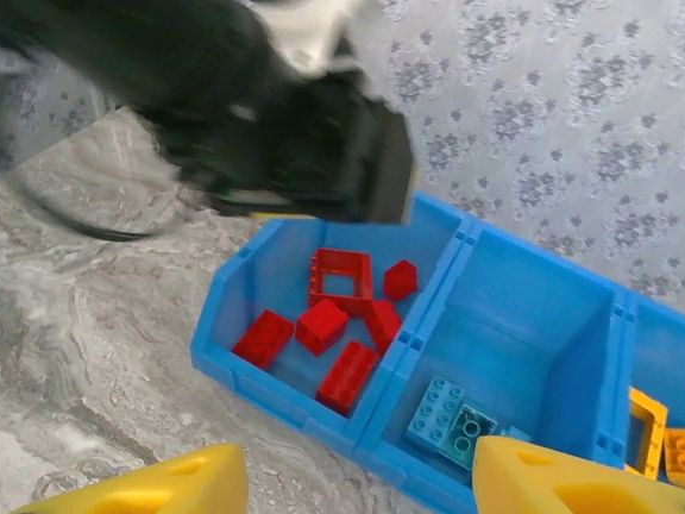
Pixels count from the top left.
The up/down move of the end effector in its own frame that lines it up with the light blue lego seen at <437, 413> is 8 in down.
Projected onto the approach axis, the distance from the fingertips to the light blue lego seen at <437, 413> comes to 10 in.
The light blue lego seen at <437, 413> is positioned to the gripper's right.
